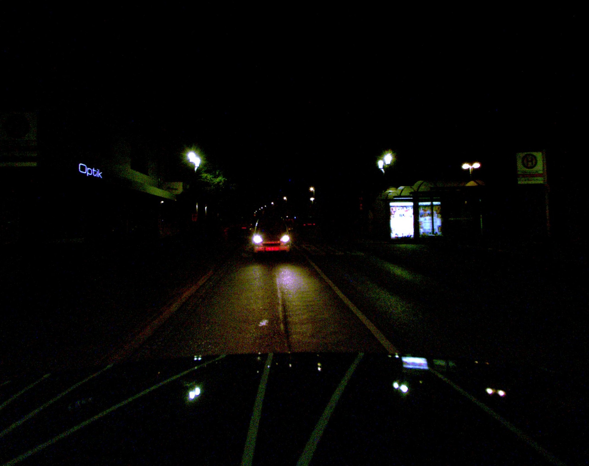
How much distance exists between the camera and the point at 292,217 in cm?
6300

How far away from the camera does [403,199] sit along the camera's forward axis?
41.7ft

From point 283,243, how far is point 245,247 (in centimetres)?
542

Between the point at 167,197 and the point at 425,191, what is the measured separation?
46.6 ft

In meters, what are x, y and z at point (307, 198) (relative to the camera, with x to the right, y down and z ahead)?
(3.36, -8.99, 70.39)

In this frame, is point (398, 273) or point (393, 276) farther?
point (398, 273)

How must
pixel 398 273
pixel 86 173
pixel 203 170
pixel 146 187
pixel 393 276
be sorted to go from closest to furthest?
pixel 393 276
pixel 398 273
pixel 86 173
pixel 146 187
pixel 203 170

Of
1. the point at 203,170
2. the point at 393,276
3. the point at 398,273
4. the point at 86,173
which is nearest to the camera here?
the point at 393,276

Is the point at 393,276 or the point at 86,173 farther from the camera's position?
the point at 86,173

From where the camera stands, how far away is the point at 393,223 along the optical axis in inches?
563

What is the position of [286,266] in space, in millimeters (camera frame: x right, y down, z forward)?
(-286, 1126, 9084)

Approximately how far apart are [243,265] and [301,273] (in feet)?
7.88

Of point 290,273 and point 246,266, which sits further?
point 246,266

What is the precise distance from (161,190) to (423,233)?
61.7 feet

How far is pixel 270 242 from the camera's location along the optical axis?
9.90m

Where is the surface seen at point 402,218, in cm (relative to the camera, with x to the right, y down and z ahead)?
(552, -76, 1429)

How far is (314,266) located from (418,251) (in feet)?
18.4

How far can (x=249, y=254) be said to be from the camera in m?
11.9

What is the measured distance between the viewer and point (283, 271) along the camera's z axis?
8.29 meters

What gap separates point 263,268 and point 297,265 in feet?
3.95

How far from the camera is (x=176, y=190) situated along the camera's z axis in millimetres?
17815

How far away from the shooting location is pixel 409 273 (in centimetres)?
853

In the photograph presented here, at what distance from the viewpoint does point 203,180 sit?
17121 mm
